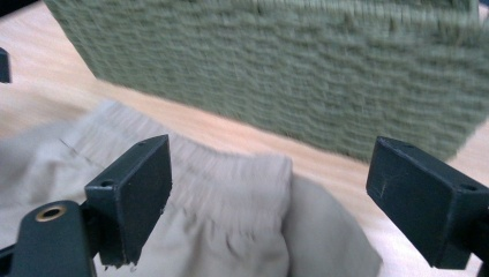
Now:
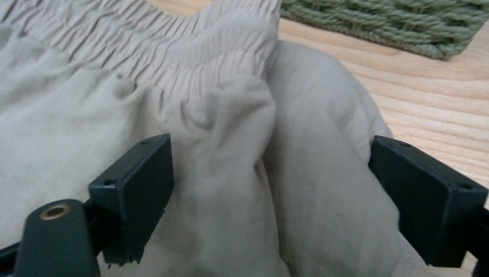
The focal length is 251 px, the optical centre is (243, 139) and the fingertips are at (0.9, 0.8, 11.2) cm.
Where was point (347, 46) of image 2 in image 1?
[347, 169]
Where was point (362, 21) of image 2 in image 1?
[356, 150]
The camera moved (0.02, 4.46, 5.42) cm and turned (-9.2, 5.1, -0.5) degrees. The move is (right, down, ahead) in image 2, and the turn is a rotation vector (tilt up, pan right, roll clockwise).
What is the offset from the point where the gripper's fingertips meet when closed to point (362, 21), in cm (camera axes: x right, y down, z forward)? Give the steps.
Same point in image 1: (356, 150)
Lens distortion: small
Without the rotation = (356, 150) rotated by (9.2, -5.1, 0.5) degrees = (331, 111)
Disparity in y = 111 - 21 = 90 px
Pixels from centre = 111 - 139 = -28 px
Depth = (focal length * move down - pixels from centre * move ahead) / disparity = (251 * 4.46 - (-28) * 5.42) / 90 = (1119.46 - (-151.76)) / 90 = 1271.22 / 90 = 14.1 cm
Right of the camera = (x - centre x) * depth / focal length = (362 - 243) * 14.1 / 251 = 6.7 cm
Down from the camera = (y - centre y) * depth / focal length = (21 - 139) * 14.1 / 251 = -6.6 cm
From the fingertips = (right, down, depth) - fingertips = (6.7, -6.6, 14.1) - (0.9, 0.8, 11.2) = (5.8, -7.4, 2.9) cm
If I closed now, would that point be between the fingertips? no
